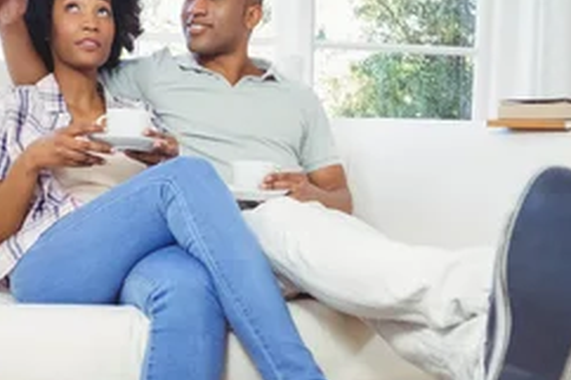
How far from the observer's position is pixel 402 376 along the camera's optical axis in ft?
3.76

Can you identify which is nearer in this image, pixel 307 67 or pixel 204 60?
pixel 204 60

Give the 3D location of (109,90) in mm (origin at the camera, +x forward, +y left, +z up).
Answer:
(1520, 356, 197)

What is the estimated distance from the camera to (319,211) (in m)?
1.13

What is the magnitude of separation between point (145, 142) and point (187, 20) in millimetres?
561

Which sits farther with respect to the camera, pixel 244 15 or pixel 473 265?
pixel 244 15

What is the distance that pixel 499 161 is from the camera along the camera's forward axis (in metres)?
1.43

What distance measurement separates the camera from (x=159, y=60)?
1603 millimetres

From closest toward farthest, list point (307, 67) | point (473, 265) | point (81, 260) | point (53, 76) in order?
point (473, 265)
point (81, 260)
point (53, 76)
point (307, 67)

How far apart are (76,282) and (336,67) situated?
4.81 ft

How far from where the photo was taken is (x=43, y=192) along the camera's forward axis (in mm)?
1300

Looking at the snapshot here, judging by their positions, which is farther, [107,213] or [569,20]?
[569,20]

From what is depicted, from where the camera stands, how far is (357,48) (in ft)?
7.80

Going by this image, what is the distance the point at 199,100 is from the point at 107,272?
0.53 meters

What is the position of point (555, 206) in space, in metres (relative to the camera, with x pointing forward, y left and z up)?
(0.68, -0.24, -0.02)

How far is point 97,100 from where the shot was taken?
1.48 metres

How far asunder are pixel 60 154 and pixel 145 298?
29 centimetres

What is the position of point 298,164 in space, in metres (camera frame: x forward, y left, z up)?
(1.58, -0.03, 0.05)

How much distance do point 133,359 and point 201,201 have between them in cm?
24

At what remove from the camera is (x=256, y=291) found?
1004 mm

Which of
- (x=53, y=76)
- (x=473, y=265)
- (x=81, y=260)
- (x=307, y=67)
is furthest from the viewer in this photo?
(x=307, y=67)

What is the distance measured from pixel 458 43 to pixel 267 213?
1574mm

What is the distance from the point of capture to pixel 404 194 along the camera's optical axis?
1.56 metres
